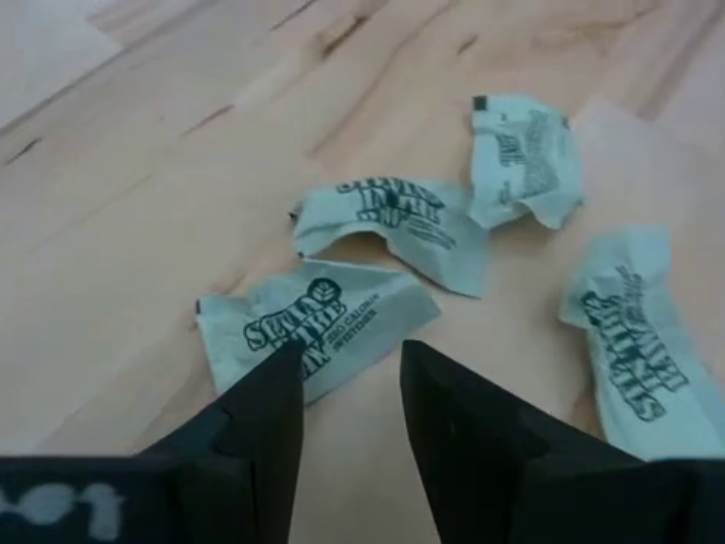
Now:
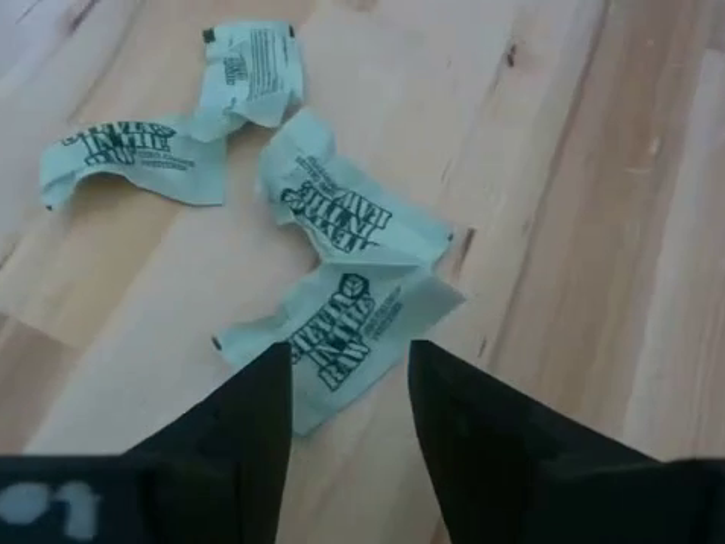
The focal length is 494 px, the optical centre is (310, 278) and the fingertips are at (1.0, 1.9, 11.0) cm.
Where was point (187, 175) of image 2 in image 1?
[450, 255]
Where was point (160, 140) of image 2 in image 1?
[432, 210]
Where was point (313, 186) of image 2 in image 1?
[620, 304]
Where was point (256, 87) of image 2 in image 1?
[532, 176]
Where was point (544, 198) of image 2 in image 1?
out of view
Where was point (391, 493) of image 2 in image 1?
out of view
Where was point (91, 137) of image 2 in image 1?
[369, 190]
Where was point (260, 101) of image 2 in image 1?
[548, 196]
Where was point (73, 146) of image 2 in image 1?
[348, 195]
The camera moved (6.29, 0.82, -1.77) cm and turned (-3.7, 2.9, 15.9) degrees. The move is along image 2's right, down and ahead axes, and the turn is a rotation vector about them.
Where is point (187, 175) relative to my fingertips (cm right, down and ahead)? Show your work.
In image 1: (450, 255)
Lens distortion: small
Corrected for the turn = (450, 255) rotated by (3.7, -2.9, -15.9) degrees = (409, 190)
Parallax in x = 409 - 187 = 222 px
Pixels from centre = 409 - 310 = 99 px
Depth = (focal length × move right - pixels from centre × move ahead) / parallax = (494 × 6.29 - 99 × (-1.77)) / 222 = (3107.26 - (-175.23)) / 222 = 3282.49 / 222 = 14.8 cm
Right of the camera = (x - centre x) × depth / focal length = (187 - 310) × 14.8 / 494 = -3.7 cm
Down from the camera = (y - centre y) × depth / focal length = (175 - 278) × 14.8 / 494 = -3.1 cm
From the fingertips = (right, down, depth) - fingertips = (-3.7, -3.1, 14.8) - (1.0, 1.9, 11.0) = (-4.7, -5.0, 3.8) cm
Between the fingers? no
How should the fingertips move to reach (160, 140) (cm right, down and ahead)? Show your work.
In image 1: (432, 210)
Lens distortion: small
Corrected for the turn = (432, 210) rotated by (3.7, -2.9, -15.9) degrees = (380, 151)
Parallax in x = 380 - 160 = 220 px
Pixels from centre = 380 - 310 = 70 px
Depth = (focal length × move right - pixels from centre × move ahead) / parallax = (494 × 6.29 - 70 × (-1.77)) / 220 = (3107.26 - (-123.9)) / 220 = 3231.16 / 220 = 14.7 cm
Right of the camera = (x - centre x) × depth / focal length = (160 - 310) × 14.7 / 494 = -4.5 cm
Down from the camera = (y - centre y) × depth / focal length = (140 - 278) × 14.7 / 494 = -4.1 cm
From the fingertips = (right, down, depth) - fingertips = (-4.5, -4.1, 14.7) - (1.0, 1.9, 11.0) = (-5.5, -6.0, 3.7) cm
Between the fingers? no
